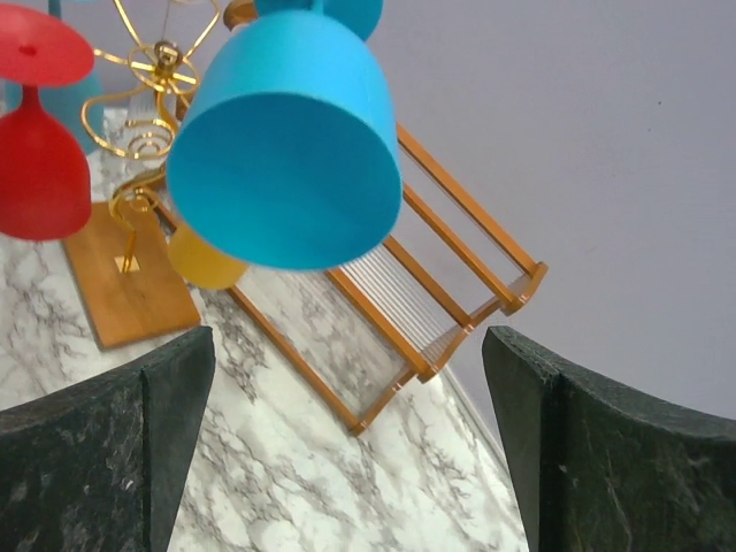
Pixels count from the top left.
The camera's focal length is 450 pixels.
Which is farther out, the surface at 340,156 or the surface at 383,401?

the surface at 383,401

Taking the surface at 69,455 as the closer one, how much farther is the surface at 536,460?

3.0 centimetres

How far into the scene is the surface at 646,24, counting from the camera?

51.7 centimetres

Give me the depth of the surface at 569,191.

61.6 centimetres

